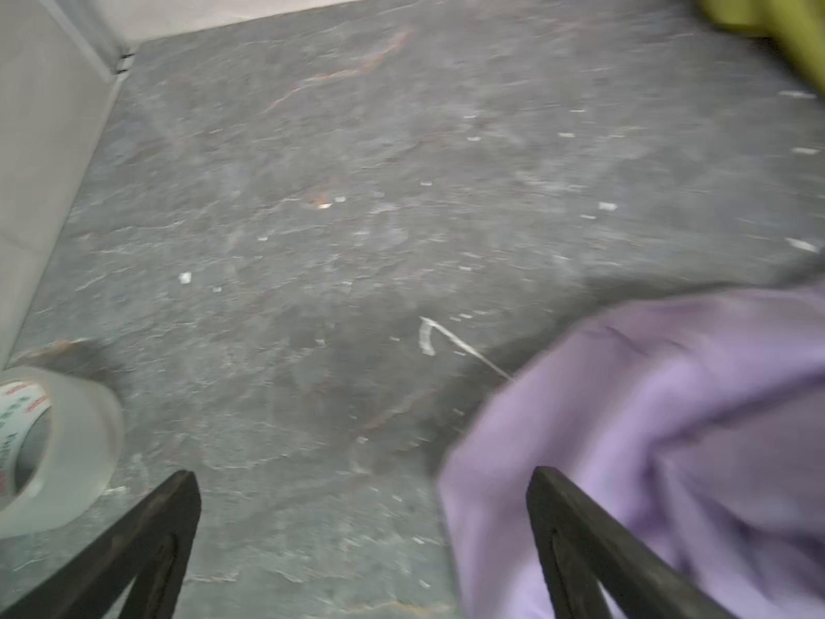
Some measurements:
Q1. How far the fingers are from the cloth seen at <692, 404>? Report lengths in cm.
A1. Approx. 15.3 centimetres

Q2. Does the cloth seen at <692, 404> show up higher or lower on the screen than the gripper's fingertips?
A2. Higher

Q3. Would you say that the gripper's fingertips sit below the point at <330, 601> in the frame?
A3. No

